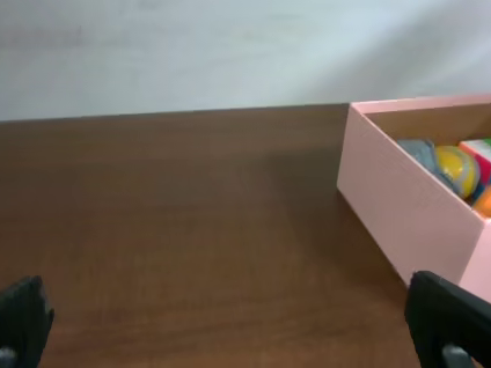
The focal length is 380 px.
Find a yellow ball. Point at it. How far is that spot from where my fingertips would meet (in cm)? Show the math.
Where the fingertips would meet: at (227, 293), depth ≈ 9.5 cm
Yellow ball: at (457, 164), depth ≈ 36.6 cm
Forward = object depth - fingertip depth = 36.6 - 9.5 = 27.1 cm
Right of the fingertips ≈ 22.3 cm
Down from the fingertips ≈ -3.0 cm
Total distance = √(forward² + right² + down²) = √(27.1² + 22.3² + (-3.0)²) = 35.2 cm
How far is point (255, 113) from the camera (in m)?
0.617
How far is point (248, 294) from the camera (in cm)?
30.5
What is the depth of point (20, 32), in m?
0.547
